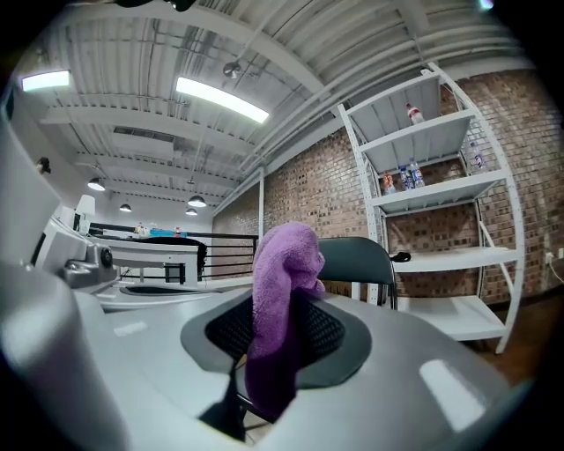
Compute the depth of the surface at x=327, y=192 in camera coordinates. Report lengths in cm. Estimated at 177.6 cm.
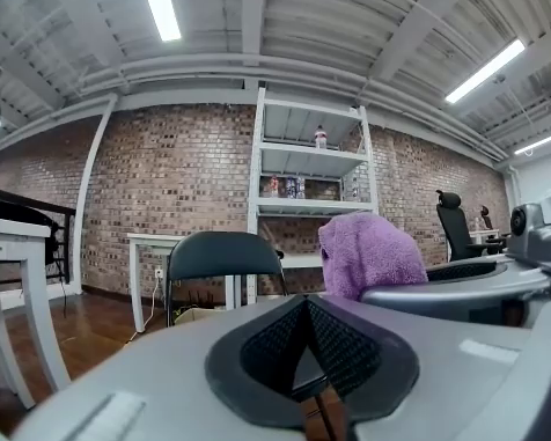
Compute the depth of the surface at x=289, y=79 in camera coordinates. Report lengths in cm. Estimated at 177.3 cm.
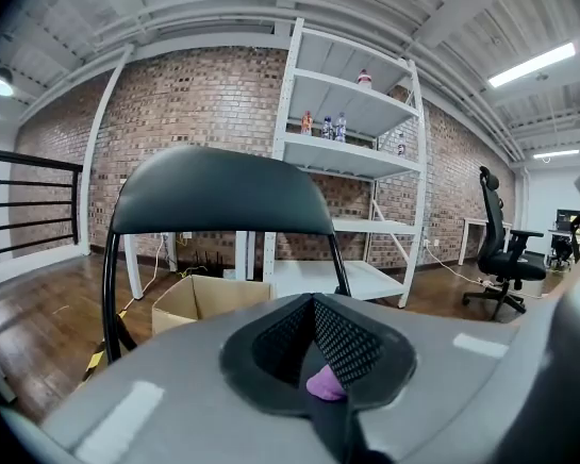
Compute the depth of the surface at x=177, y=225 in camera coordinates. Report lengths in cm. Estimated at 25.4 cm.
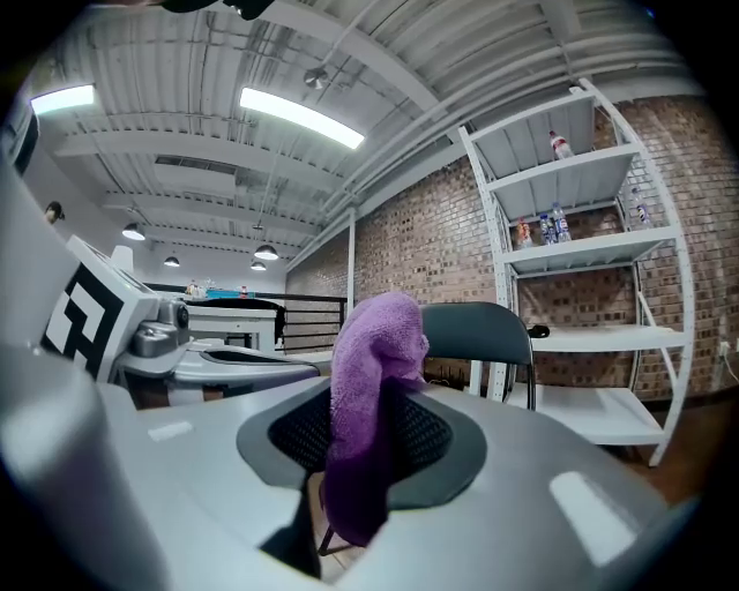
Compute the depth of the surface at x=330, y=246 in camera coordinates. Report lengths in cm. Estimated at 379.2 cm.
